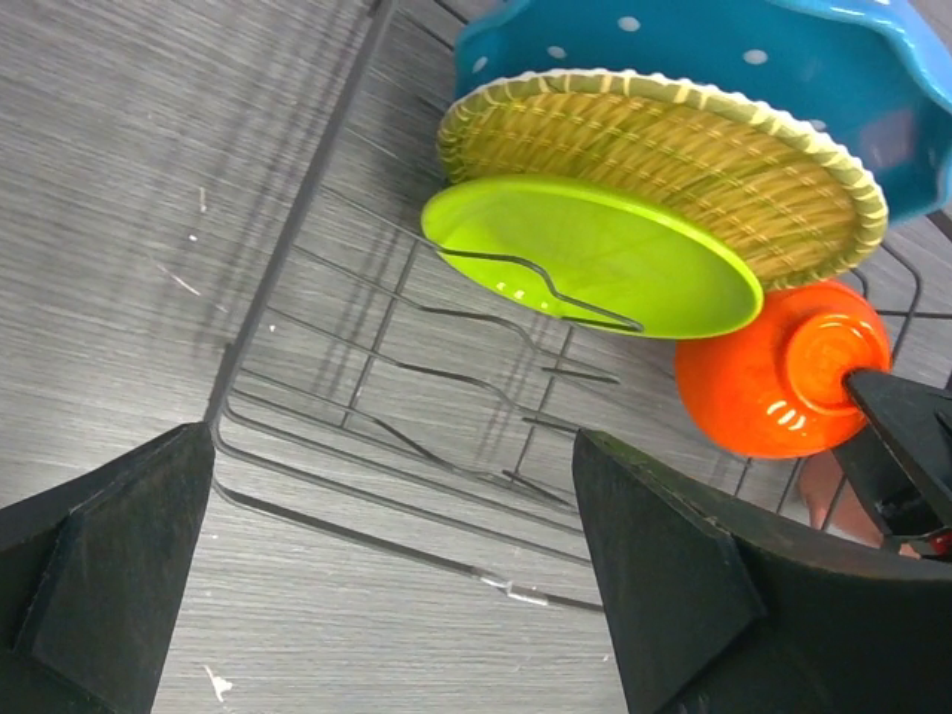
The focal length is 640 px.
the dish rack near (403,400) left-right offset from the gripper axis	right 5mm
the orange bowl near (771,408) sideways correction	right 194mm
the lime green plate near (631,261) fingertip range	168mm
the orange bowl approach depth from fingertips	110mm
